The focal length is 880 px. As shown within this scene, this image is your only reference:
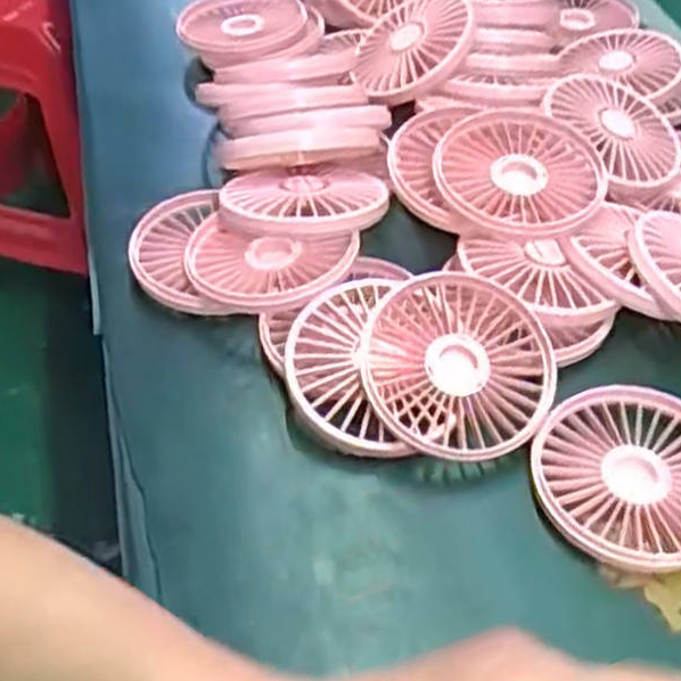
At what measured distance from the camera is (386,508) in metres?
0.380

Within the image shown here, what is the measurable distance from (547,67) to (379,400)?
289 millimetres

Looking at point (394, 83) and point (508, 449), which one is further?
point (394, 83)

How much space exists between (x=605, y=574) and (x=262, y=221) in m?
0.227

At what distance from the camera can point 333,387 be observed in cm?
39.6

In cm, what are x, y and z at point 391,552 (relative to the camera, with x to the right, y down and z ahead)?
(2.1, 8.8, 36.2)

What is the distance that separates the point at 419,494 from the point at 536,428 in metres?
0.060

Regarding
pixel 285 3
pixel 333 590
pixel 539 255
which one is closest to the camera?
pixel 333 590

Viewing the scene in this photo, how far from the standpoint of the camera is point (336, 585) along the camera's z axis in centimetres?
35.5

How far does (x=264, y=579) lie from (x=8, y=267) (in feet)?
3.621

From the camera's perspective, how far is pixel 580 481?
1.240 feet

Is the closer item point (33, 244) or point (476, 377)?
point (476, 377)

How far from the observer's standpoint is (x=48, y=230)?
1278 millimetres

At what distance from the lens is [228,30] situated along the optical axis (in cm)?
62.4

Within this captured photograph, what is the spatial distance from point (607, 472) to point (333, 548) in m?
0.124

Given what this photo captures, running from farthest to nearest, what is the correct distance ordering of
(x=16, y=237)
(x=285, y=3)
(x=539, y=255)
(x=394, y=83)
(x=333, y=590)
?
1. (x=16, y=237)
2. (x=285, y=3)
3. (x=394, y=83)
4. (x=539, y=255)
5. (x=333, y=590)

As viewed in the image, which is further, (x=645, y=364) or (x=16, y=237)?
(x=16, y=237)

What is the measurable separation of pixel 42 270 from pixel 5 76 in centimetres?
31.6

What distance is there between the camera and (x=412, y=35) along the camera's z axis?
0.559 meters

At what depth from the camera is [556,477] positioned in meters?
0.378

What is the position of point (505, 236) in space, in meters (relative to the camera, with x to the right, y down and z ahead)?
(0.084, -0.053, 0.442)

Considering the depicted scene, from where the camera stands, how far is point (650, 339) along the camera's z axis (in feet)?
1.395

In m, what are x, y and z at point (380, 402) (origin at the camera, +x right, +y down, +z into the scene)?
(0.018, 0.027, 0.387)
